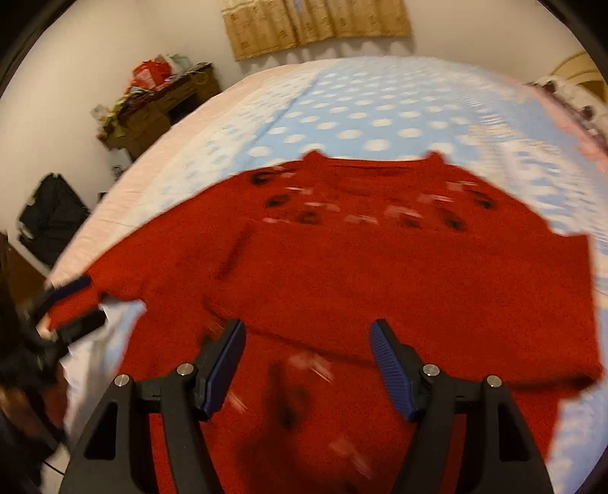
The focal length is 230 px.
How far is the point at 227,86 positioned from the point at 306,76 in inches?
75.06

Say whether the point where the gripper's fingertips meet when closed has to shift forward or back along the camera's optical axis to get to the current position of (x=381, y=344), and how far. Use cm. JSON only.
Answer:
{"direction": "back", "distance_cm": 3.4}

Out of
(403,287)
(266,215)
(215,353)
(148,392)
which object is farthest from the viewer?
(266,215)

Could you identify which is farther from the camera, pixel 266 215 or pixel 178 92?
pixel 178 92

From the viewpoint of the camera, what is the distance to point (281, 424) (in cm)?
11.7

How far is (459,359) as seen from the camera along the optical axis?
11.2cm

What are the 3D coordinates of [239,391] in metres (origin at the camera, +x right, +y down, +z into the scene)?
(-0.045, 0.088, 0.136)

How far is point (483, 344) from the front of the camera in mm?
111

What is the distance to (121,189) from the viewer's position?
0.464m

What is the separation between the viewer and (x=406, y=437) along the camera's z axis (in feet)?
0.310

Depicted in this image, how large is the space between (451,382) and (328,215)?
0.180 m

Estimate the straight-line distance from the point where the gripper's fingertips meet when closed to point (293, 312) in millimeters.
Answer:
37

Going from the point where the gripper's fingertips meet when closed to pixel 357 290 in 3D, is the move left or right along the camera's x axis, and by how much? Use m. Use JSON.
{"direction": "right", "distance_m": 0.036}

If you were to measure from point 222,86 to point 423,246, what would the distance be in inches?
103.78

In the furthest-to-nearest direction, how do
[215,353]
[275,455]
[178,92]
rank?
1. [178,92]
2. [275,455]
3. [215,353]

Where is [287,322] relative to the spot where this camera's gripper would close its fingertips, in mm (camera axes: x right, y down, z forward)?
(-14, 6, 32)

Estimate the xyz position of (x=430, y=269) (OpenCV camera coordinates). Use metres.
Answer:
(0.092, 0.005, 0.156)

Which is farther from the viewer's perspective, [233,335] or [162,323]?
[162,323]

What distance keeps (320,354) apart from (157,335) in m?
0.153

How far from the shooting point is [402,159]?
24.4cm

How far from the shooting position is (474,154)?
0.731ft

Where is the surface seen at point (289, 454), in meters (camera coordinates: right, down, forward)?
(-0.010, 0.114, 0.103)

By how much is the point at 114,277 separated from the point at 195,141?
1.285 feet

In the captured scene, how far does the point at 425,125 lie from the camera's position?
279 mm

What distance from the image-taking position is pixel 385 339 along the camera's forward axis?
0.092 metres

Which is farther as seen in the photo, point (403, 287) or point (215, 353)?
point (403, 287)

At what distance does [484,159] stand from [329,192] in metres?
0.217
